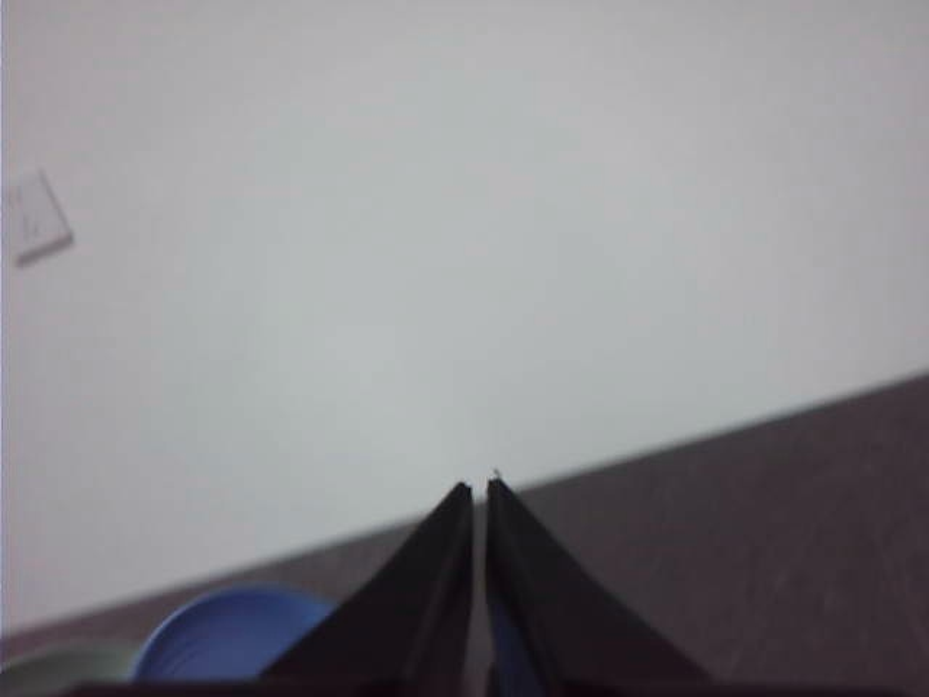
**Question:** gripper to the green plate at pixel (58, 664): go left or go right?
**Answer:** left

**Question:** What forward distance along the gripper's axis separates the fingertips from the green plate at pixel (58, 664), in metres? Digits only.
**Answer:** 0.207

